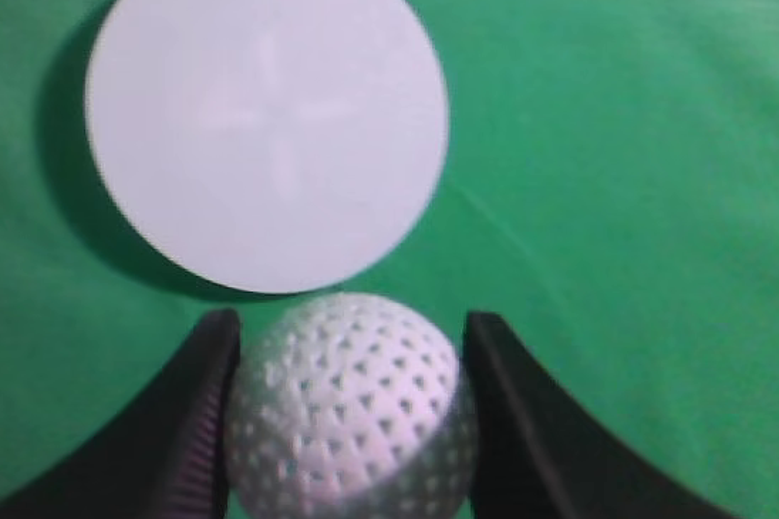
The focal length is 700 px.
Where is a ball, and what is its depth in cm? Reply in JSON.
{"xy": [351, 428], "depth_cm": 9.5}
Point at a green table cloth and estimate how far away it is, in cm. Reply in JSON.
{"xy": [607, 10], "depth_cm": 25.5}
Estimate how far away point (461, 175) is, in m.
0.251
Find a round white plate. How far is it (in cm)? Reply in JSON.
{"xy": [266, 101], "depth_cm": 24.2}
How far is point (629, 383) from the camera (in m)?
0.251
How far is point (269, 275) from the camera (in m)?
0.241
